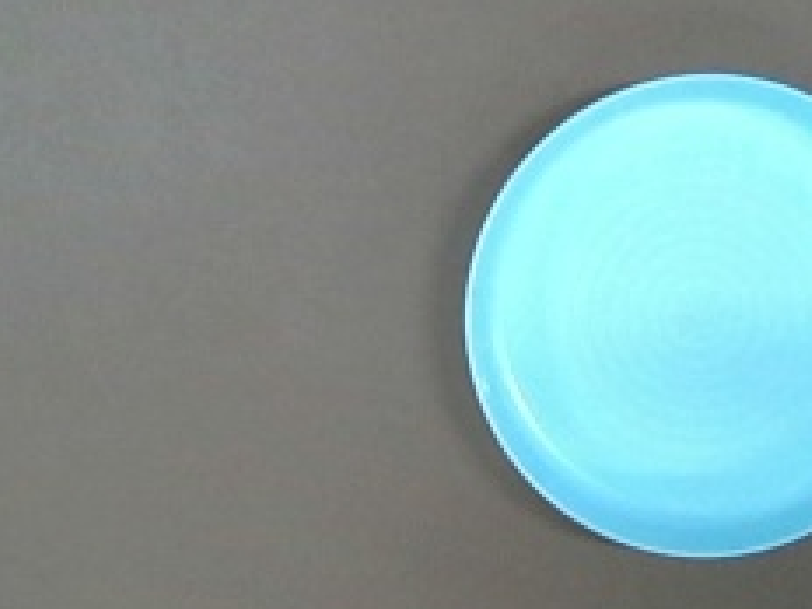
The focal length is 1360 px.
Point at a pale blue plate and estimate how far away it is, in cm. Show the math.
Pixel: (708, 316)
Endpoints: (707, 75), (707, 554)
Span in pixels = 554 − 75 = 479 px
Actual span ≈ 18.5 cm
Distance = focal length × actual span ÷ span in pixels = 1360 × 18.5 ÷ 479 = 52.5 cm
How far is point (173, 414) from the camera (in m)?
0.538
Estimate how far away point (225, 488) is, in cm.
54.0
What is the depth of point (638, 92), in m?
0.514
